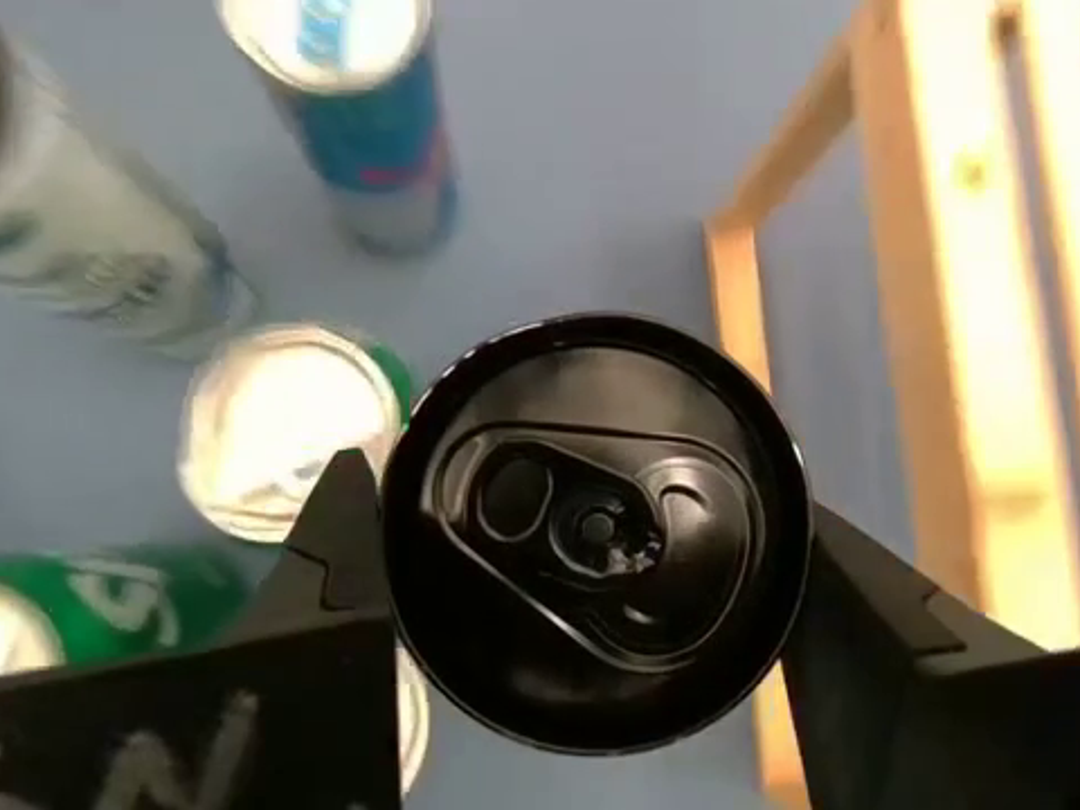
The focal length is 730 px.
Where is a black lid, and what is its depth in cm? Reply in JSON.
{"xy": [595, 484], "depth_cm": 9.6}
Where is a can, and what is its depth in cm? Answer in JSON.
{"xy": [340, 52], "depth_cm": 18.7}
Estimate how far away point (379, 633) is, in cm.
6.2
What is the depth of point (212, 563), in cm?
27.7
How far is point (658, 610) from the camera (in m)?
0.10
